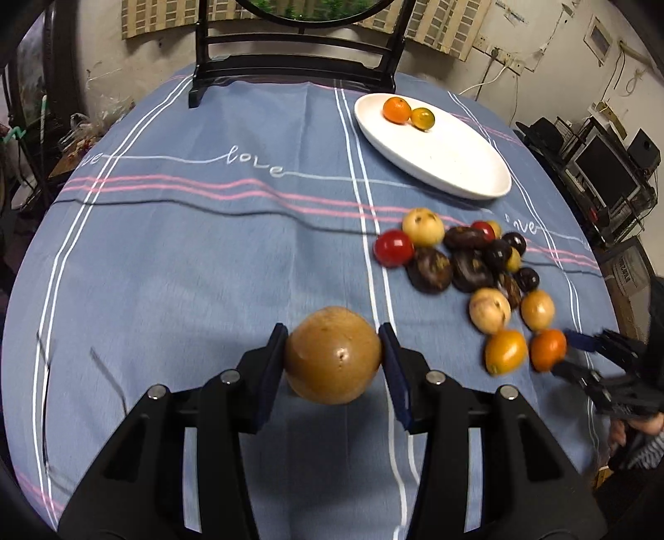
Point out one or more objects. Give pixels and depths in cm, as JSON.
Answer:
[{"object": "yellow-green fruit", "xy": [422, 119], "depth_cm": 34.0}, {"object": "round tan-brown fruit", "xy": [333, 355], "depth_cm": 9.6}, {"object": "blue tablecloth", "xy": [187, 258], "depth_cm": 17.6}, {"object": "dark chair", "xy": [295, 46], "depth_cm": 75.4}, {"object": "small orange", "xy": [396, 109], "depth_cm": 33.0}]

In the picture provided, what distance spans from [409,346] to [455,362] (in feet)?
0.14

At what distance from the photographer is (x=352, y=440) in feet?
0.44

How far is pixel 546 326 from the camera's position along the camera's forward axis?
0.630 feet

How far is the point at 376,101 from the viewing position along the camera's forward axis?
0.34 m

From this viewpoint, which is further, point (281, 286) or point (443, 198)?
point (443, 198)

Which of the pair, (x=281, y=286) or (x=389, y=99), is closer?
(x=281, y=286)

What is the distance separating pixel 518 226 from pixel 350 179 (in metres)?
0.26

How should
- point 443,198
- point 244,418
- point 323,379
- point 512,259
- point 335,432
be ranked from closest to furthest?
point 244,418
point 323,379
point 335,432
point 512,259
point 443,198

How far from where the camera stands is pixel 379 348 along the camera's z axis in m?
0.11

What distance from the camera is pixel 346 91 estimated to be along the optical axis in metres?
0.41

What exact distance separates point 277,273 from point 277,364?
0.10 metres

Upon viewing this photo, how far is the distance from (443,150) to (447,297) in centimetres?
25.2

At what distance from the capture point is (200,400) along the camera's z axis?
0.208 ft

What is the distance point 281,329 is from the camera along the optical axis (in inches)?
4.50

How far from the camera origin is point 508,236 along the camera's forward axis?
0.817 ft

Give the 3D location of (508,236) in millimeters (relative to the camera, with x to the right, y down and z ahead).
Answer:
(209, -32, 248)

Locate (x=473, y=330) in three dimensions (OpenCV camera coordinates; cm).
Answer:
(12.6, 6.0, 19.7)
